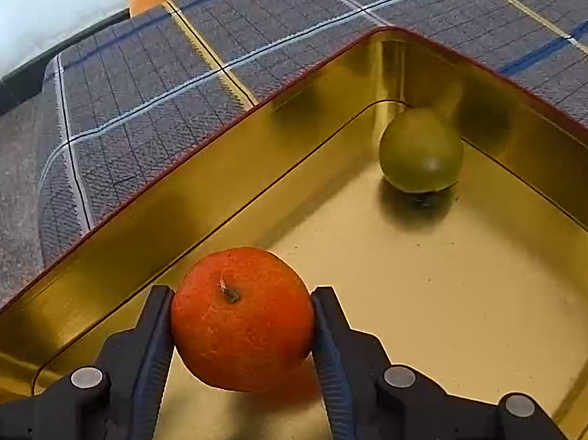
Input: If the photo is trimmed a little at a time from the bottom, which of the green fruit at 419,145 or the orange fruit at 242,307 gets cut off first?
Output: the orange fruit
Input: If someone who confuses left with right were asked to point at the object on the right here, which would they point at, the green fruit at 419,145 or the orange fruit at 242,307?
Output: the orange fruit
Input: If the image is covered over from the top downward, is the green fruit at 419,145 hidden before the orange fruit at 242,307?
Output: yes
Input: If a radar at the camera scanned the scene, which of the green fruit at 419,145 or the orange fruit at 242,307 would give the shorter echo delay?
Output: the orange fruit
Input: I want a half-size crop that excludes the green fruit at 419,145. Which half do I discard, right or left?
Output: right
